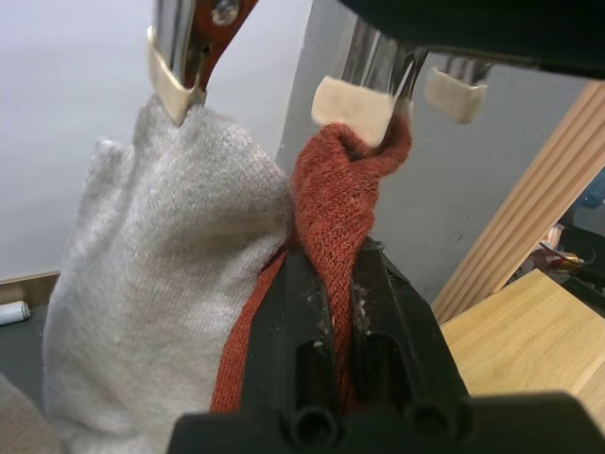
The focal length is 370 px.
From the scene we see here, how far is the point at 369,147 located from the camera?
0.093 meters

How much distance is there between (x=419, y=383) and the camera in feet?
0.189

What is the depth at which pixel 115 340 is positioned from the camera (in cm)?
10.3

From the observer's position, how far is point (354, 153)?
88mm

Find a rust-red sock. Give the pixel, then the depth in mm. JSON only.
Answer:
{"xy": [331, 209], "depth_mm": 75}

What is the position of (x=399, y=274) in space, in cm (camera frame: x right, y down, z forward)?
(1.8, 1.0, 7.3)

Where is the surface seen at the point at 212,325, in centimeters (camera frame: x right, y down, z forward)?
(-2.5, 2.7, 9.8)

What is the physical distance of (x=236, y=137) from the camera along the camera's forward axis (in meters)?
0.084

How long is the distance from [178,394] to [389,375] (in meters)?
0.073

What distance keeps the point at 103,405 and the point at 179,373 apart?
0.039 metres

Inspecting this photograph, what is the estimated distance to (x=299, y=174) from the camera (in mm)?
83

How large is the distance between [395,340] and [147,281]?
0.205ft

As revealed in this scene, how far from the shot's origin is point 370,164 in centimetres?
8.3

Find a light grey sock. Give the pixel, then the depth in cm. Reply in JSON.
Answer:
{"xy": [162, 285], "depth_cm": 9.3}

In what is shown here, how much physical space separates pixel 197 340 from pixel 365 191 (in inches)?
2.38

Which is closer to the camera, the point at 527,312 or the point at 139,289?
the point at 139,289

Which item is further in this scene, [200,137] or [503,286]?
[503,286]

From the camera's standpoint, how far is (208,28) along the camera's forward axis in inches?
3.01

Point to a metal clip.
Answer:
(354, 105)

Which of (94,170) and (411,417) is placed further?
(94,170)
